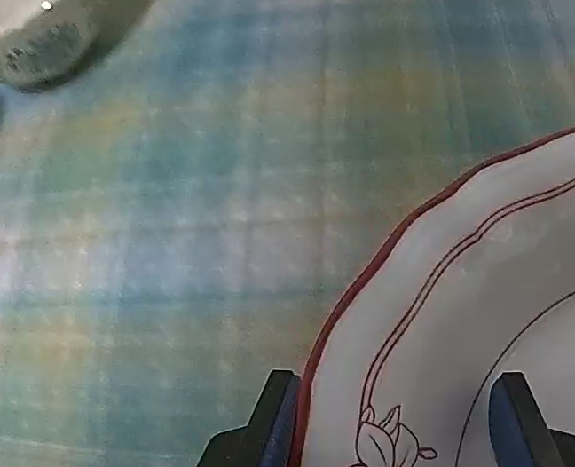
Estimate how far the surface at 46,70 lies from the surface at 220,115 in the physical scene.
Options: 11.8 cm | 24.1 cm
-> 11.8 cm
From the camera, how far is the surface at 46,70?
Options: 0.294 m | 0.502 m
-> 0.294 m
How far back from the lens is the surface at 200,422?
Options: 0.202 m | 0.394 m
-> 0.202 m
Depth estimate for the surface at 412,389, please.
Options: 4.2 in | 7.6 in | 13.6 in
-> 4.2 in
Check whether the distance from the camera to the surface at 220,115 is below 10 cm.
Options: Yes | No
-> No
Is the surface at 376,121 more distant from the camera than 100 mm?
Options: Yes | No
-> Yes
